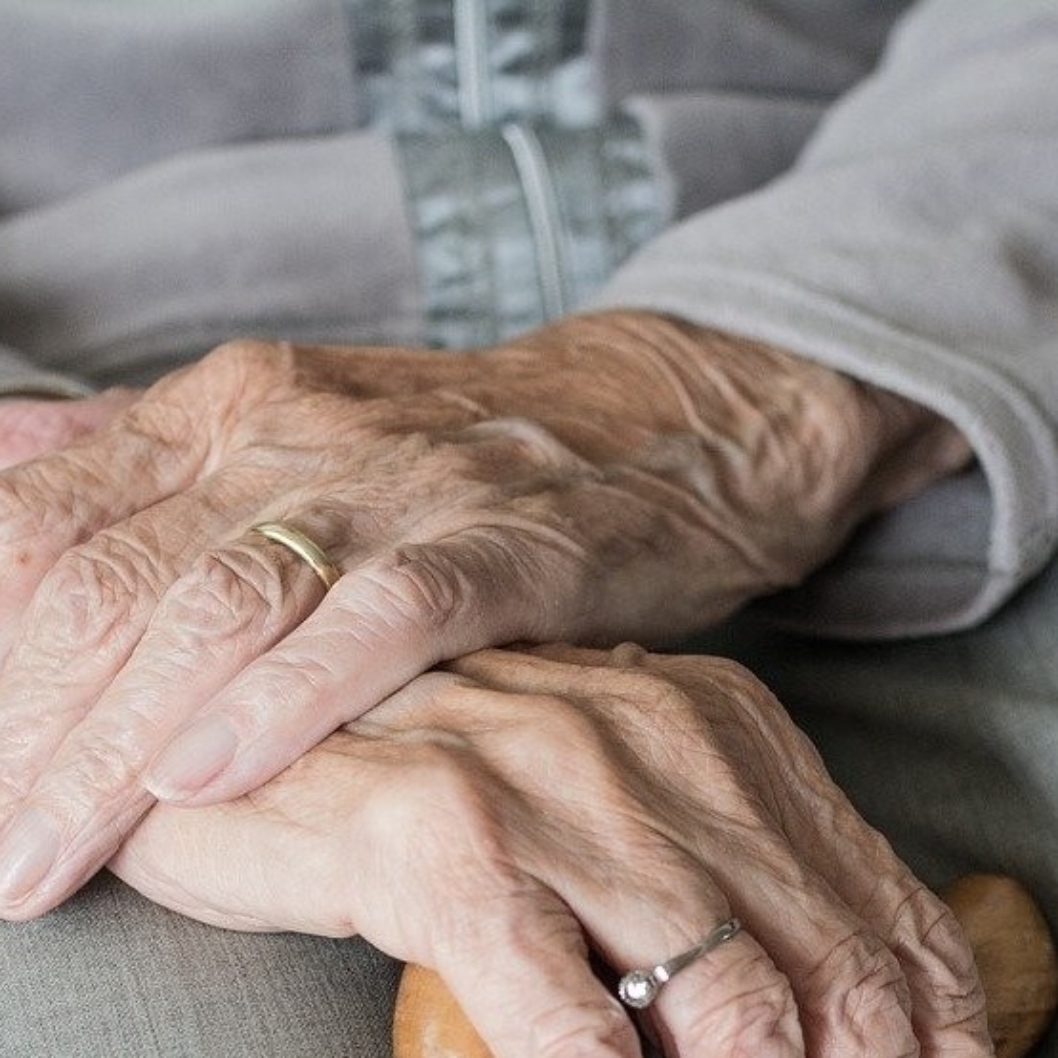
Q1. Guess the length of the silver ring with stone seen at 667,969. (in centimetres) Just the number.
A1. 2.0

